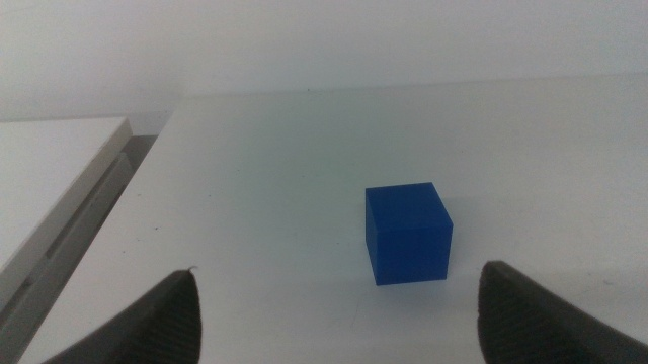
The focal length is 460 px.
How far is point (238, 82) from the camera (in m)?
0.611
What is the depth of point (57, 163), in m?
0.484
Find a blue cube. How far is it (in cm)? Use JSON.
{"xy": [408, 233], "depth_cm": 29.0}
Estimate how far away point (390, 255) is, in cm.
30.1
